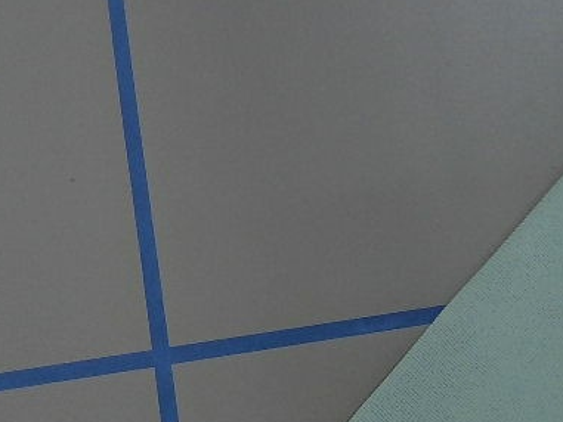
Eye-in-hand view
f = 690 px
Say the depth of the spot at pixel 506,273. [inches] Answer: Around 16.5 in.
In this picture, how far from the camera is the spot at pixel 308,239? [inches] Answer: About 16.4 in from the camera.
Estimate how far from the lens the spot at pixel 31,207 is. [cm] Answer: It's about 40.8 cm away.
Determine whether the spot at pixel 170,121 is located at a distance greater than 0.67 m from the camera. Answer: no
